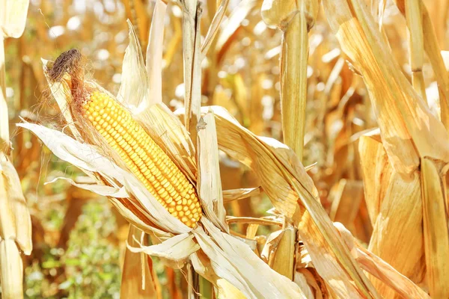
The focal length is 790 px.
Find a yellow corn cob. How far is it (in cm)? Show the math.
Position in the image: (144, 158)
Endpoints: (90, 96), (197, 220)
Size in pixels = sqrt((197 - 90)**2 + (220 - 96)**2) = 164 px
Actual size ~ 16.9 cm
Depth = focal length * actual size / size in pixels = 790 * 16.9 / 164 = 81.4 cm
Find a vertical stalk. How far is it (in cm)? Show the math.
Position in the image: (294, 81)
Endpoints: (300, 160), (301, 1)
Size in pixels = sqrt((301 - 300)**2 + (160 - 1)**2) = 159 px
Actual size ~ 17.6 cm
Depth = focal length * actual size / size in pixels = 790 * 17.6 / 159 = 87.4 cm
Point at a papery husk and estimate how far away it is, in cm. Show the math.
Position in the image: (110, 174)
Endpoints: (20, 123), (188, 231)
Size in pixels = sqrt((188 - 20)**2 + (231 - 123)**2) = 200 px
Actual size ~ 20.7 cm
Depth = focal length * actual size / size in pixels = 790 * 20.7 / 200 = 81.8 cm
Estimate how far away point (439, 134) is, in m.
0.94
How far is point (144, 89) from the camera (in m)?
0.88
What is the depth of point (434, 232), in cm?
95.5
